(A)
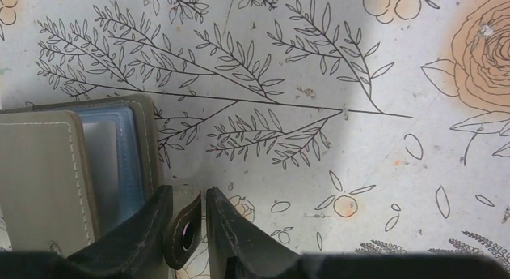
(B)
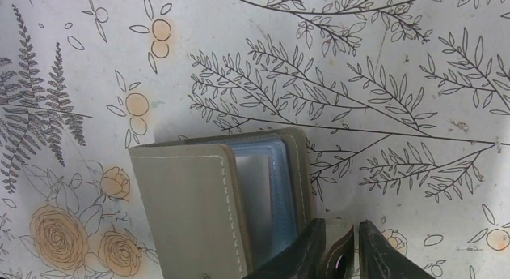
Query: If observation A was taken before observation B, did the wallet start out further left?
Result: yes
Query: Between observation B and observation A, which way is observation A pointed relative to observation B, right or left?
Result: right
